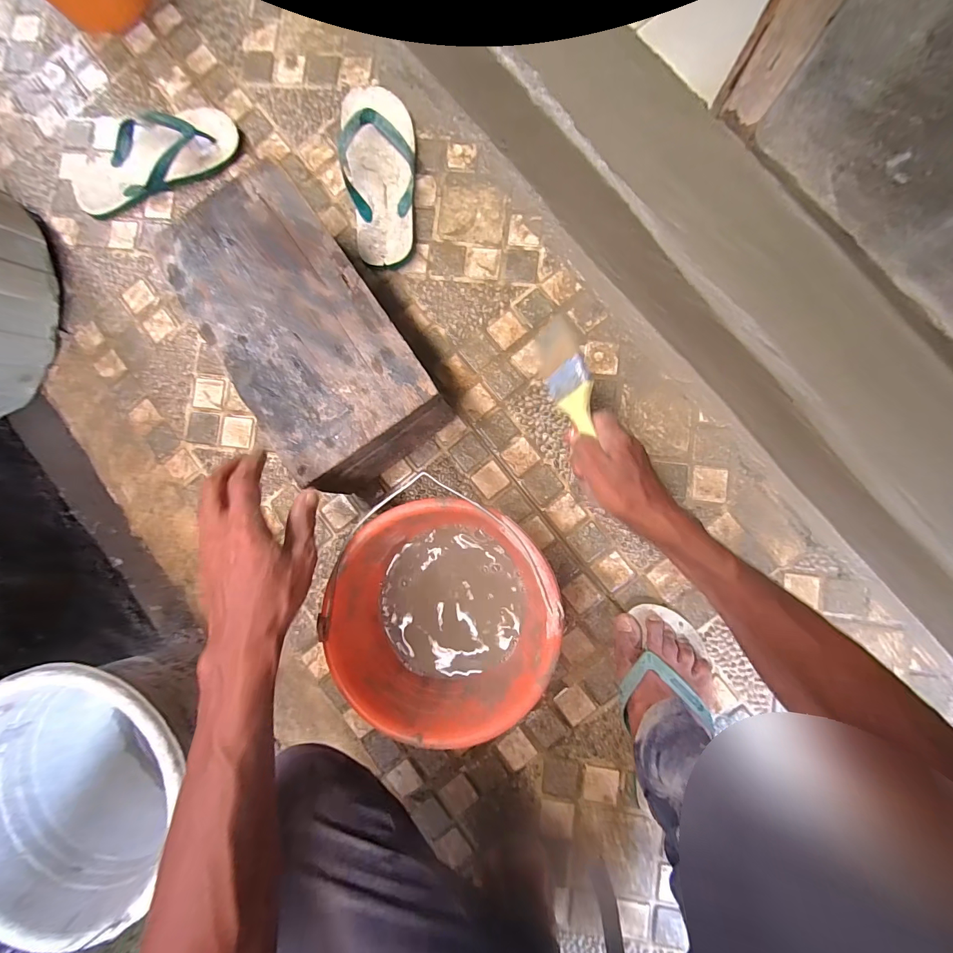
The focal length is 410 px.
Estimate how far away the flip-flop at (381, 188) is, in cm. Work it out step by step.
Opposite edges: (376, 85), (376, 268)
Physical span ≈ 25.8 cm
Span in the image = 268 − 85 = 183 px
Depth = focal length × physical span / span in the image = 410 × 25.8 / 183 = 57.8 cm
